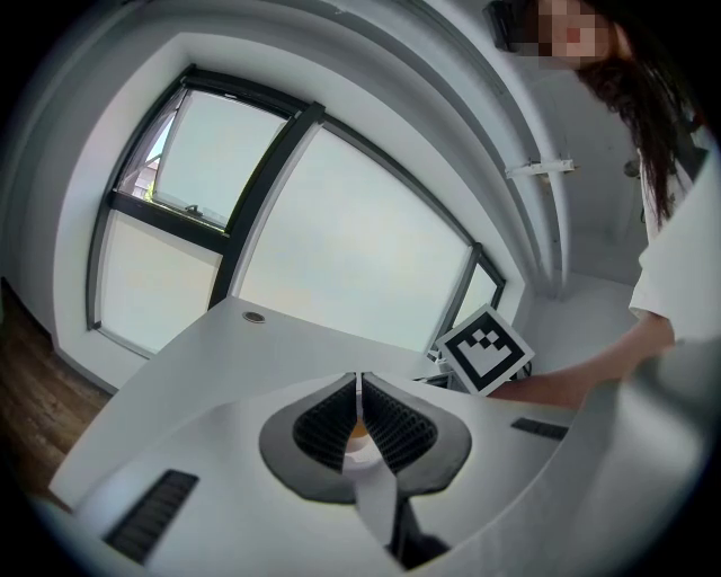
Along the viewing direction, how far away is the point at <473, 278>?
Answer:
Roughly 153.0 centimetres.
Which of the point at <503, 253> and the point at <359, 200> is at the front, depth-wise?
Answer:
The point at <359, 200>.
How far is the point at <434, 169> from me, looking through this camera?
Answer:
Roughly 84.3 centimetres.
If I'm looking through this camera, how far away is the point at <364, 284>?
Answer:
Roughly 107.7 centimetres.
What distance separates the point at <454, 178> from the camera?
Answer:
Roughly 82.6 centimetres.
